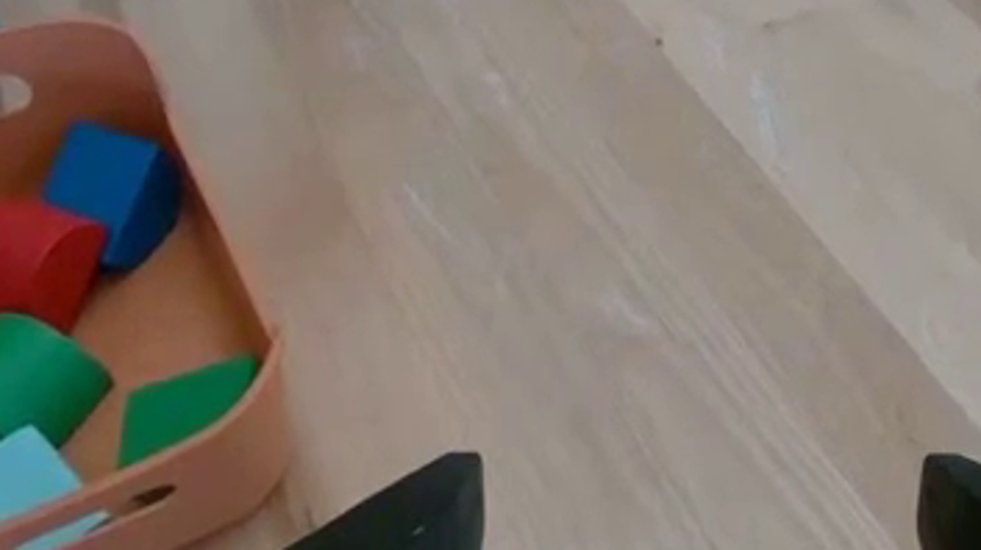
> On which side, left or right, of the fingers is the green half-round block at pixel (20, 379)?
Left
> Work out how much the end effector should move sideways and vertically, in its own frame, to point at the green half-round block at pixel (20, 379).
Left: 6.6 inches; down: 1.5 inches
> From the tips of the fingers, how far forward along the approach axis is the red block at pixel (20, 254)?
5.5 inches
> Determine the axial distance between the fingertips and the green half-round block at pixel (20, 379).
4.6 inches
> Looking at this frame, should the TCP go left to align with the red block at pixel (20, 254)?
Yep
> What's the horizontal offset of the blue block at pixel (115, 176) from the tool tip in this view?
Left: 6.3 inches
